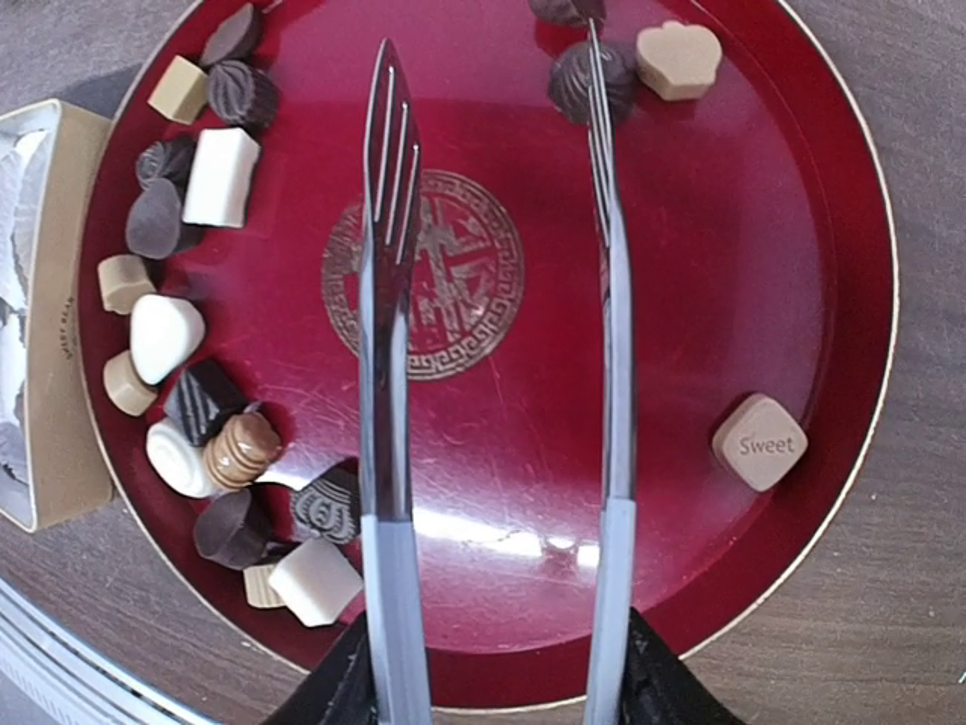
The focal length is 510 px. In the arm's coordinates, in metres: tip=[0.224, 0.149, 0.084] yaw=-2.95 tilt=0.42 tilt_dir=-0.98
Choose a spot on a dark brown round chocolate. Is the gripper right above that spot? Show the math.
Dark brown round chocolate: pixel (156, 233)
Going straight down, the gripper lands at: (535, 516)
Gap right in the picture ≈ -0.139 m
Gap up in the picture ≈ 0.102 m
Picture right, in the arm's axes = (cos(yaw), sin(yaw)) = (cos(-2.95), sin(-2.95)) = (-0.982, -0.190)
Picture up, in the arm's axes = (-sin(yaw), cos(yaw)) = (0.190, -0.982)
Move = gap right × picture right + gap up × picture up = -0.139 × (-0.982, -0.190) + 0.102 × (0.190, -0.982) = (0.156, -0.074) m
Target = tip + move = (0.224, 0.149) + (0.156, -0.074) = (0.380, 0.075) m
Distance to move = √(0.156² + (-0.074)²) = 0.173 m
Lined up (within 0.02 m)? 0.173 ≥ 0.02, so no
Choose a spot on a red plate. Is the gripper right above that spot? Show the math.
Red plate: pixel (759, 225)
Going straight down, the gripper lands at: (535, 516)
Gap right in the picture ≈ 0.075 m
Gap up in the picture ≈ 0.094 m
Picture right, in the arm's axes = (cos(yaw), sin(yaw)) = (cos(-2.95), sin(-2.95)) = (-0.982, -0.190)
Picture up, in the arm's axes = (-sin(yaw), cos(yaw)) = (0.190, -0.982)
Move = gap right × picture right + gap up × picture up = 0.075 × (-0.982, -0.190) + 0.094 × (0.190, -0.982) = (-0.056, -0.107) m
Target = tip + move = (0.224, 0.149) + (-0.056, -0.107) = (0.168, 0.042) m
Distance to move = √((-0.056)² + (-0.107)²) = 0.121 m
Lined up (within 0.02 m)? 0.121 ≥ 0.02, so no
